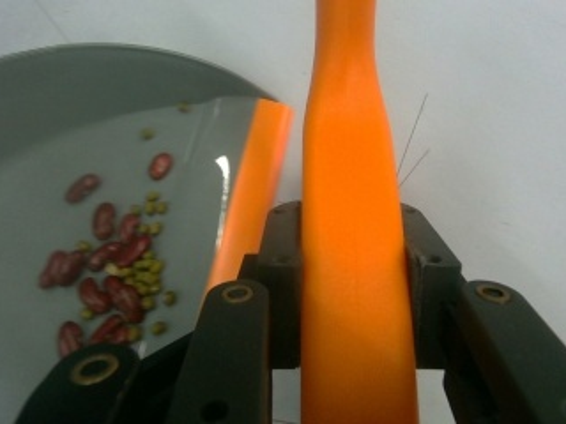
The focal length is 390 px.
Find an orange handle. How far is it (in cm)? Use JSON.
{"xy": [358, 348], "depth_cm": 7.4}
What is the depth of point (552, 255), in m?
0.148
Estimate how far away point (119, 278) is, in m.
0.145
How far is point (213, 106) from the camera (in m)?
0.178
